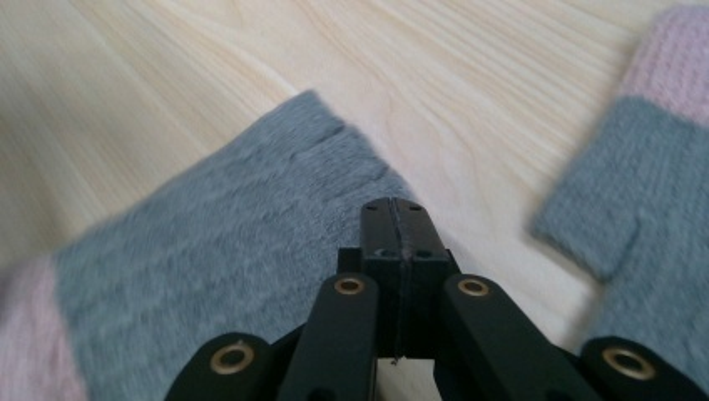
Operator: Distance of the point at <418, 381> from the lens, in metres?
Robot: 0.101 metres.
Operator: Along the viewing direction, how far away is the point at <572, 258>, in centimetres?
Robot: Depth: 11.9 centimetres.
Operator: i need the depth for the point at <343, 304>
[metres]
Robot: Roughly 0.067 metres from the viewpoint.
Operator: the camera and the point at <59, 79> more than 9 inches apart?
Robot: No
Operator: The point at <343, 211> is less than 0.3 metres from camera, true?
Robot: Yes
